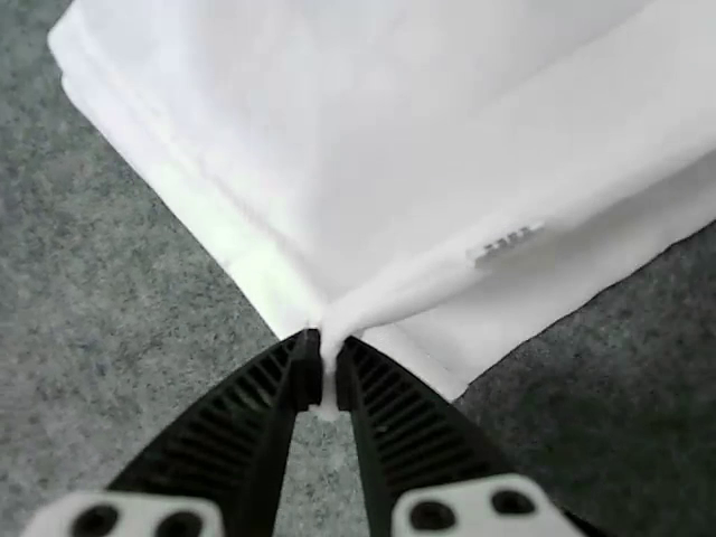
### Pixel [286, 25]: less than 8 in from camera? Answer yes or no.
yes

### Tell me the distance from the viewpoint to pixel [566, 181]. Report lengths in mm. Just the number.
133

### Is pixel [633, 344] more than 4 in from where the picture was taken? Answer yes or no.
yes

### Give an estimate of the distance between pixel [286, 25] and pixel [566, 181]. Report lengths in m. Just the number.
0.086

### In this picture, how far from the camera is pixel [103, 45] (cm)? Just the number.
14.9

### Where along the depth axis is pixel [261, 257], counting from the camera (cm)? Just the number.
14.9

